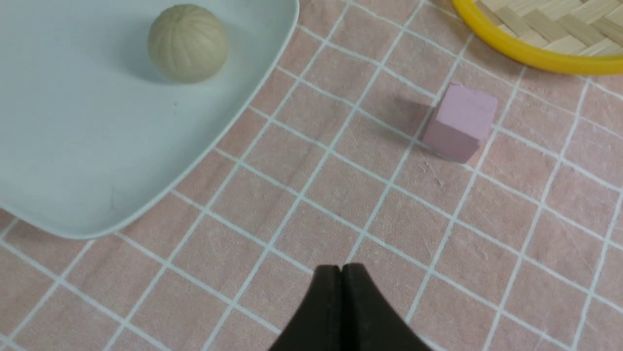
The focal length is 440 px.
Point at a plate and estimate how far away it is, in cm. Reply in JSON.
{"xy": [111, 130], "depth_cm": 30.3}
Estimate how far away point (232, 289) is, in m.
0.27
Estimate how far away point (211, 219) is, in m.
0.29
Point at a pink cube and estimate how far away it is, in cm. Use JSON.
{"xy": [457, 130], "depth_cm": 28.5}
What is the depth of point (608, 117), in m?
0.34
